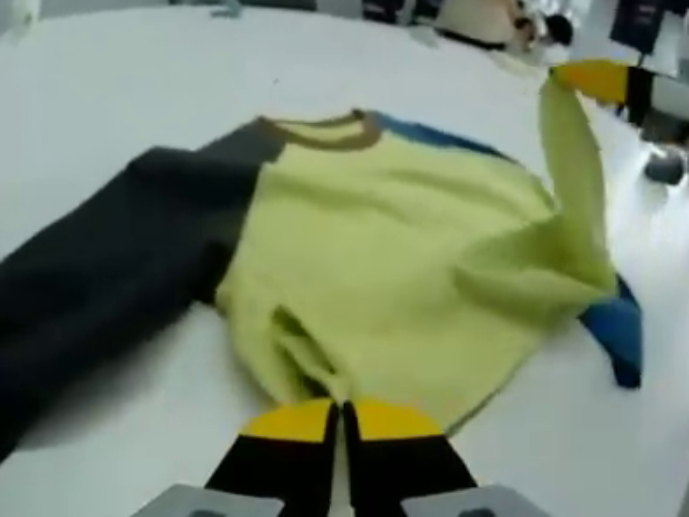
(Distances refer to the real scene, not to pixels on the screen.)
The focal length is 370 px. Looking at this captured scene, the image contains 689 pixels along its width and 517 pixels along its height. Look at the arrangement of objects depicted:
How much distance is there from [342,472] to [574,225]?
0.678 feet

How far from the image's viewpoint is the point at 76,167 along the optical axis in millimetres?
226

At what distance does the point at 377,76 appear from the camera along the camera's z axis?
1.790 feet

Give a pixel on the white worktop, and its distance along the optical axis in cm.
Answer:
[85, 95], 30.5 cm

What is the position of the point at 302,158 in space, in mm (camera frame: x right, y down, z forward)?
(-34, -81, 294)

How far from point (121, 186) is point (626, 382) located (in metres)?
0.390

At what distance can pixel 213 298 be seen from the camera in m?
0.182

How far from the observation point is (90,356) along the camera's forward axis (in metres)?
0.126

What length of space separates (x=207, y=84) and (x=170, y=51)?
0.503 feet

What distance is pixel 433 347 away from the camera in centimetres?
19.5

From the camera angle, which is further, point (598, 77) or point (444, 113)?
point (444, 113)

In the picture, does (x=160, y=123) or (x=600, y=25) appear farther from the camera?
(x=600, y=25)

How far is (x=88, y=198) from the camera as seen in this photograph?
0.209m

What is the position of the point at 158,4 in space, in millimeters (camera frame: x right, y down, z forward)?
(-1224, -1648, 1801)

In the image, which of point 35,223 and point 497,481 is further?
point 35,223

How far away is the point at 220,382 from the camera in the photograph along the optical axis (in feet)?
0.513

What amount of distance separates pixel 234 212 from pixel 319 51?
0.484 metres

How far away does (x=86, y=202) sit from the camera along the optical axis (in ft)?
0.659
